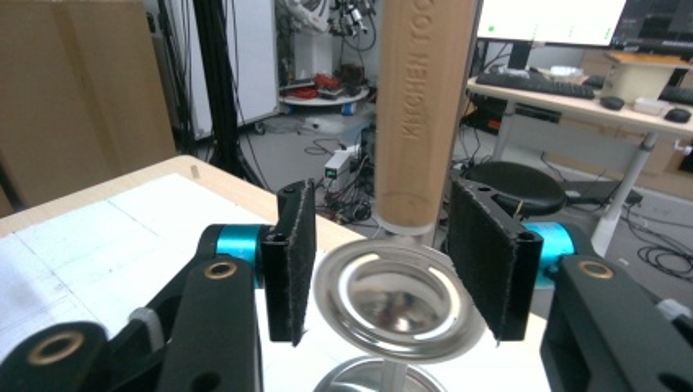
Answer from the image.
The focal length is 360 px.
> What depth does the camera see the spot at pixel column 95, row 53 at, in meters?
1.511 meters
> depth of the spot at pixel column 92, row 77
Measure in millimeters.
1526 millimeters
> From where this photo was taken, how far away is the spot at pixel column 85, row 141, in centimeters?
156.5 centimeters
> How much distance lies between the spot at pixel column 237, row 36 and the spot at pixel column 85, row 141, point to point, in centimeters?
110.5 centimeters
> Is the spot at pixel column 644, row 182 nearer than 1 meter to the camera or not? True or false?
false
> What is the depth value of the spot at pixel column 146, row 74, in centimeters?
173.7 centimeters
